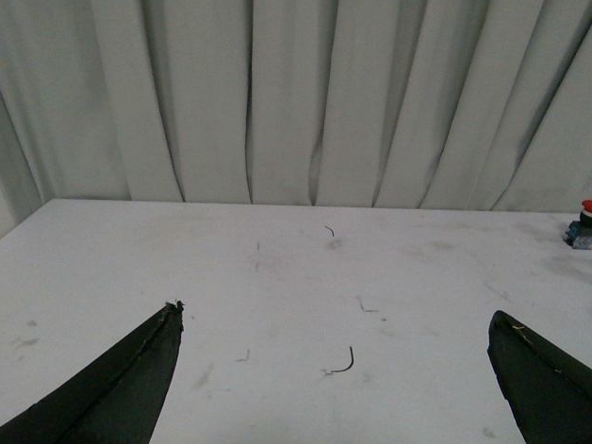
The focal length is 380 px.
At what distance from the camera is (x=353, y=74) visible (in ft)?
1.793

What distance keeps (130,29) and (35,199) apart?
34.9 cm

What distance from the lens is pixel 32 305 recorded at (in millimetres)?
456

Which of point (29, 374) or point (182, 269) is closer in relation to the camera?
point (29, 374)

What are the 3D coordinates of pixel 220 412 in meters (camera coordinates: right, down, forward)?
(-0.070, 0.176, 0.343)

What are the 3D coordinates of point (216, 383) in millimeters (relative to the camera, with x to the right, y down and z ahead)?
(-79, 160, 369)

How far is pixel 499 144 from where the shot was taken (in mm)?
617

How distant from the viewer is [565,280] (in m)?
0.539

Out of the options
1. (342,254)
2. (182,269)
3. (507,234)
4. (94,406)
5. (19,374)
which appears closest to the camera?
(94,406)

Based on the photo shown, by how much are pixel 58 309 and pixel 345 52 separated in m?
0.503

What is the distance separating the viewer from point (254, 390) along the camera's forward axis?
36.4cm

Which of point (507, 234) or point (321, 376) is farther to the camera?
point (507, 234)

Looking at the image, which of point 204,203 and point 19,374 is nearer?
point 19,374

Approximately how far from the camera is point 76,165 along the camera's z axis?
649 millimetres

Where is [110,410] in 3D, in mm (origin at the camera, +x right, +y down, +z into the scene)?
(-34, 35, 68)

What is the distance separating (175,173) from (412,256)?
42.5 cm

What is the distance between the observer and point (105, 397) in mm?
66

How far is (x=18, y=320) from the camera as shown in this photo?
43.5 cm

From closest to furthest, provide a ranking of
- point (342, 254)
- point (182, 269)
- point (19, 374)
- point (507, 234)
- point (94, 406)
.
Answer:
point (94, 406) → point (19, 374) → point (182, 269) → point (342, 254) → point (507, 234)

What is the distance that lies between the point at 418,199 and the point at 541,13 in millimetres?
322

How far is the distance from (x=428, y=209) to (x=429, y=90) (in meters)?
0.228

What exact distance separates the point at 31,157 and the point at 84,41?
224 mm

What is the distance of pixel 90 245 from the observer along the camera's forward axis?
0.571m
